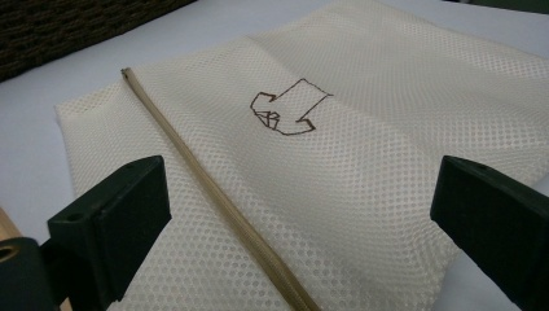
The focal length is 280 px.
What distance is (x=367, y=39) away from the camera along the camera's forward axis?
30.0 centimetres

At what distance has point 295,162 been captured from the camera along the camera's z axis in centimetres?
18.1

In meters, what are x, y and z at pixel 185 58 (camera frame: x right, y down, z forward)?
(-0.096, -0.105, 0.307)

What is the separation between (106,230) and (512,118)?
23.7cm

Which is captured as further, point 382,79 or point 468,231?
point 382,79

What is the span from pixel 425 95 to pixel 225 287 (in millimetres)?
198

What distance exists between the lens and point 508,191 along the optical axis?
6.7cm

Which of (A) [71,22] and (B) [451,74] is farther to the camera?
(A) [71,22]

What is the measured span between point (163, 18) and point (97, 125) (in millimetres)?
232

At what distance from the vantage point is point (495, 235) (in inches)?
2.78

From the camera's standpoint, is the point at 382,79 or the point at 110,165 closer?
the point at 110,165

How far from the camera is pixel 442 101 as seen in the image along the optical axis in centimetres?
21.1

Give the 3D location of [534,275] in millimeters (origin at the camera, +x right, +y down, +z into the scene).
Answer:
(59, 27, 63)

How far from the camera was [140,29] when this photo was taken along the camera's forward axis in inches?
14.81

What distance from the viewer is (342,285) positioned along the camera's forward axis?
0.420 feet

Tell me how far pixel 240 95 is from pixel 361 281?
0.178 metres

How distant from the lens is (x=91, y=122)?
0.242 metres

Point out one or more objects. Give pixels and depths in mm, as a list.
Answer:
- bag (363, 161): 176 mm
